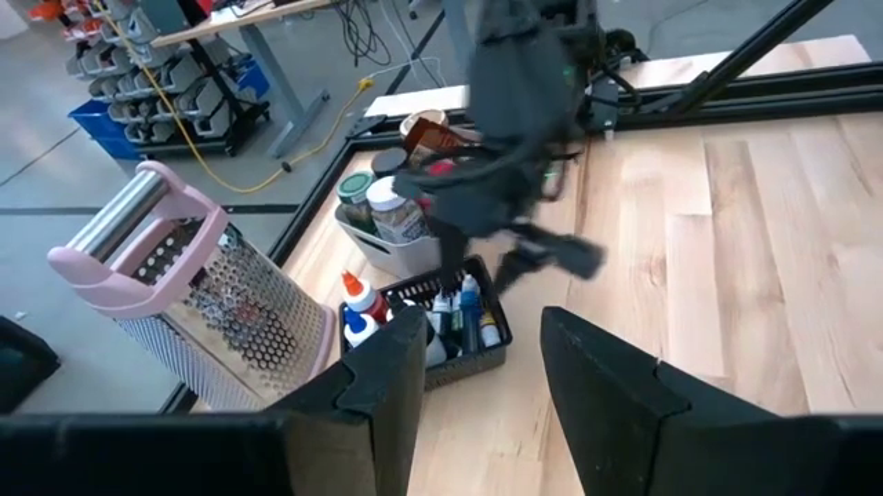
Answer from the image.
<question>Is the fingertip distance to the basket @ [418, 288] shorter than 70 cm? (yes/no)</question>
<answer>Yes.</answer>
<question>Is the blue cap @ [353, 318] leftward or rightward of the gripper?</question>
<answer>Hmm, left.</answer>
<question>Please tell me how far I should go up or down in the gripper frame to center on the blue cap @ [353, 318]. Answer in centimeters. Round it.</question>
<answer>It's 12 cm down in the gripper's frame.</answer>
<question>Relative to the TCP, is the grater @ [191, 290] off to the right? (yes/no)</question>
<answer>No.</answer>
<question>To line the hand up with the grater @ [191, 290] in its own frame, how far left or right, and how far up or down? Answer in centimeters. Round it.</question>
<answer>The gripper should go 22 cm left and 10 cm down.</answer>
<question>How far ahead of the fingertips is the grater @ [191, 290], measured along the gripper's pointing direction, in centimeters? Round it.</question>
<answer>Roughly 23 cm ahead of the tips.</answer>
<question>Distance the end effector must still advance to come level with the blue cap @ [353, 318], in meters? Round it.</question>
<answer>About 0.23 m.</answer>
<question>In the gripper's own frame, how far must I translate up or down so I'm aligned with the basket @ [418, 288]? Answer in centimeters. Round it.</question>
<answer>The up/down offset of the basket @ [418, 288] from the tool axis, in the tool frame, is 14 cm down.</answer>
